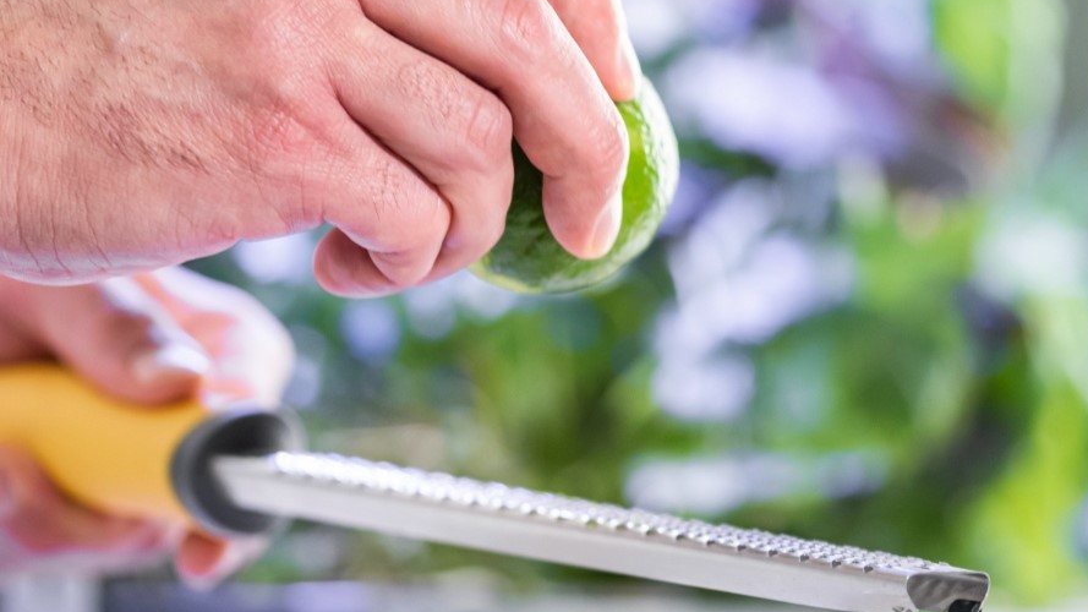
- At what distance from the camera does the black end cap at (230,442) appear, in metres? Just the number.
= 0.791
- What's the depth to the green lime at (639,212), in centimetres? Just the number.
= 69.9
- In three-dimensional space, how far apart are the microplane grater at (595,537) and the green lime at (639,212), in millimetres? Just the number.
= 86
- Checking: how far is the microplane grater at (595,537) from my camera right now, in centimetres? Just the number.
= 66.3
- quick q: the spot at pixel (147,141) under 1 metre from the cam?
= yes
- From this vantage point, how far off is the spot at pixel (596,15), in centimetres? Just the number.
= 65.0
